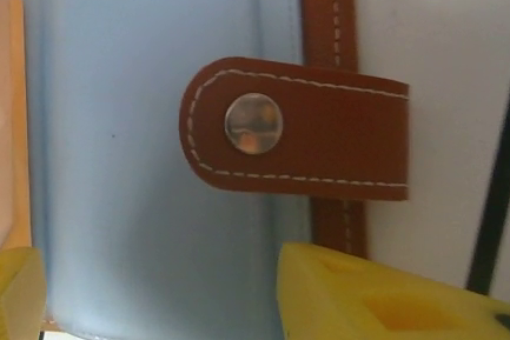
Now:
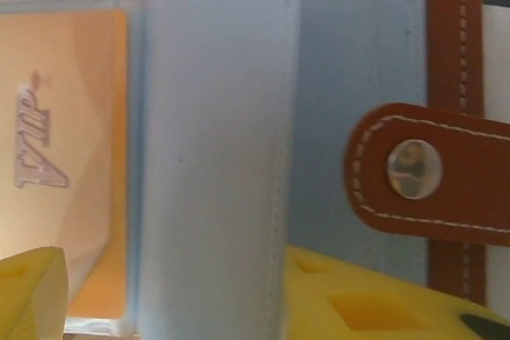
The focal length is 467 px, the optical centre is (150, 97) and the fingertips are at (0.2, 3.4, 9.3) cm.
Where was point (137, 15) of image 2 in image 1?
out of view
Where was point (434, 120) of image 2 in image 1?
[274, 73]
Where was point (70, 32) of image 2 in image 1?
out of view
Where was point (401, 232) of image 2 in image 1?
[247, 190]
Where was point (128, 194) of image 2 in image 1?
[31, 178]
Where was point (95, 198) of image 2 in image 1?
out of view
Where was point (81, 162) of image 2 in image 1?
out of view
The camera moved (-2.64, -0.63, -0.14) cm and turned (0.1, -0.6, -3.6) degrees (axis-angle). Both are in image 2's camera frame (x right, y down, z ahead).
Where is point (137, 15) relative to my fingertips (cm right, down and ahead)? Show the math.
Match in image 1: out of view, so can't triangulate
Depth by eye ≈ 13.4 cm
Right of the camera = (x - centre x) × depth / focal length = (137 - 150) × 13.4 / 467 = -0.4 cm
Down from the camera = (y - centre y) × depth / focal length = (15 - 97) × 13.4 / 467 = -2.4 cm
From the fingertips = (right, down, depth) - fingertips = (-0.4, -2.4, 13.4) - (0.2, 3.4, 9.3) = (-0.6, -5.8, 4.1) cm
Is that point where the fingertips would close? no
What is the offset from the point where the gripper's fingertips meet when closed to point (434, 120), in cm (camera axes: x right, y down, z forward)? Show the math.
Match in image 1: (274, 73)
Lens distortion: small
Without the rotation = (274, 73) rotated by (-0.1, 0.6, 3.6) degrees = (280, 82)
Disparity in x = 280 - 434 = -154 px
Pixels from centre = 280 - 150 = 130 px
Depth = (focal length × move right - pixels from centre × move ahead) / disparity = (467 × (-2.64) - 130 × (-0.14)) / (-154) = (-1232.88 - (-18.2)) / (-154) = -1214.68 / (-154) = 7.9 cm
Right of the camera = (x - centre x) × depth / focal length = (434 - 150) × 7.9 / 467 = 4.8 cm
Down from the camera = (y - centre y) × depth / focal length = (120 - 97) × 7.9 / 467 = 0.4 cm
From the fingertips = (right, down, depth) - fingertips = (4.8, 0.4, 7.9) - (0.2, 3.4, 9.3) = (4.6, -3.0, -1.4) cm
Is that point where the fingertips would close? no
